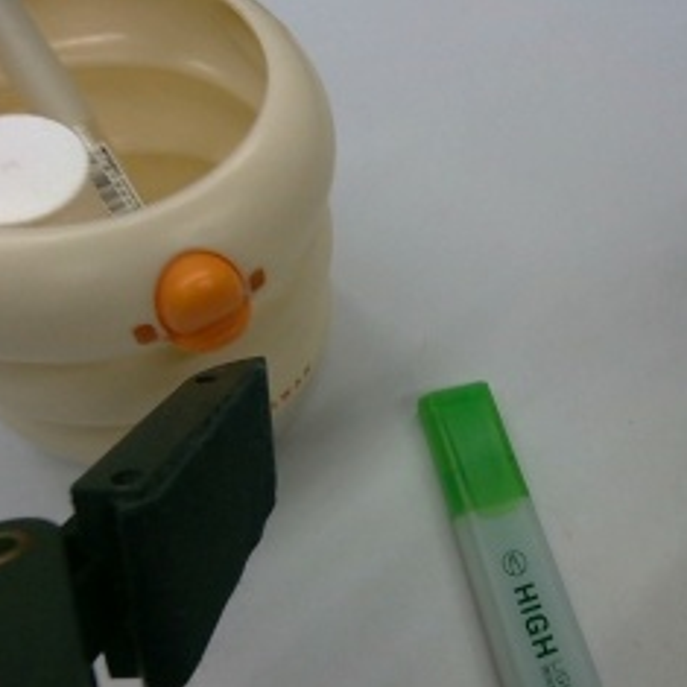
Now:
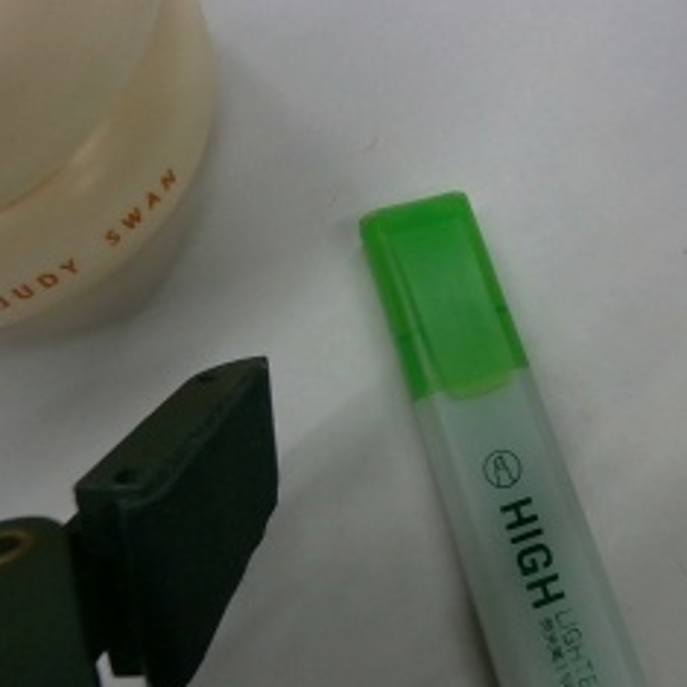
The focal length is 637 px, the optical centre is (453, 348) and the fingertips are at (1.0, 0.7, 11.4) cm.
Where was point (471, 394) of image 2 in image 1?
[493, 514]
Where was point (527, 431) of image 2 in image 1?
[530, 537]
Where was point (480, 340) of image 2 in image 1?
[499, 477]
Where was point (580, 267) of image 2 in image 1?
[562, 431]
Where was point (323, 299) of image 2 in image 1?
[395, 462]
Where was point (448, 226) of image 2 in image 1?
[477, 403]
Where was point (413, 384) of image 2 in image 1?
[454, 507]
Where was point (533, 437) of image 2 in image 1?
[533, 542]
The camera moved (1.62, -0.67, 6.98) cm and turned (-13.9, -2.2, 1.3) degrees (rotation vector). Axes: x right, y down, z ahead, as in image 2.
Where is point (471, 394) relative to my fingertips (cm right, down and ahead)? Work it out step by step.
Same point in image 1: (493, 514)
Lens distortion: small
Corrected for the turn = (493, 514) rotated by (13.9, 2.2, -1.3) degrees = (518, 355)
Shift in x = 518 − 471 = 47 px
Pixels from centre = 518 − 453 = 65 px
Depth = (focal length × move right − pixels from centre × move ahead) / shift = (637 × 1.62 − 65 × 6.98) / 47 = (1031.94 − 453.7) / 47 = 578.24 / 47 = 12.3 cm
Right of the camera = (x − centre x) × depth / focal length = (471 − 453) × 12.3 / 637 = 0.3 cm
Down from the camera = (y − centre y) × depth / focal length = (394 − 348) × 12.3 / 637 = 0.9 cm
From the fingertips = (right, down, depth) − fingertips = (0.3, 0.9, 12.3) − (1.0, 0.7, 11.4) = (-0.7, 0.2, 0.9) cm
Is that point where the fingertips would close? maybe
